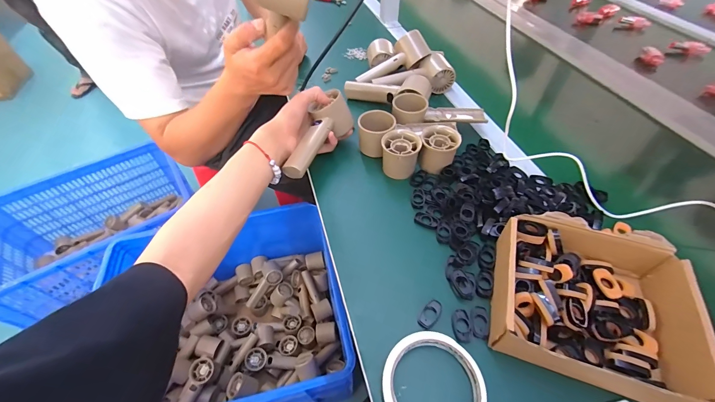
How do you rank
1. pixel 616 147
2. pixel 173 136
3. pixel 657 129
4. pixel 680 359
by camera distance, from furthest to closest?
pixel 616 147 → pixel 657 129 → pixel 173 136 → pixel 680 359

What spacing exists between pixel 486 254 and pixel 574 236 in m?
0.094

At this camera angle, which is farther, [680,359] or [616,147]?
[616,147]

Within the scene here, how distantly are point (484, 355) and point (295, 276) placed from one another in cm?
76.5

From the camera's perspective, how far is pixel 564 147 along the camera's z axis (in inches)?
48.24

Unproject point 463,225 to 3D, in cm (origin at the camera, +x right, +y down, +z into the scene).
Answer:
(13.6, 3.1, 39.3)

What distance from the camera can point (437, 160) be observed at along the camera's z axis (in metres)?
0.446

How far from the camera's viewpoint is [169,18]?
0.537 meters

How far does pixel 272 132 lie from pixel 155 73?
0.849 ft

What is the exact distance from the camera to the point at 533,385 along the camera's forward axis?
0.298 metres

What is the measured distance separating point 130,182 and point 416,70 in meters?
1.135

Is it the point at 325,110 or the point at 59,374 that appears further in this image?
the point at 325,110

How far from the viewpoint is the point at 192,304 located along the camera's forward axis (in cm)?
87.6

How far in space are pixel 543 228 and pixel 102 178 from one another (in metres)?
1.341

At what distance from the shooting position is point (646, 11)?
0.850 m

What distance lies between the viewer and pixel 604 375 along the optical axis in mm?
247

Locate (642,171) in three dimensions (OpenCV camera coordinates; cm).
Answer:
(97.9, -10.3, 105.3)

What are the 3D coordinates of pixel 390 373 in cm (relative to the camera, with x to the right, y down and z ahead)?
(3.2, 16.3, 28.9)

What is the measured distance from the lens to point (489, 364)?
12.04 inches

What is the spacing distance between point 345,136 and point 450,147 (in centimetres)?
16.6

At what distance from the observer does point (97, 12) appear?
43.8cm

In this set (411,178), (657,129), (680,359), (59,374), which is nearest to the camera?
(59,374)

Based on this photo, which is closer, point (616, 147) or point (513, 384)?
point (513, 384)
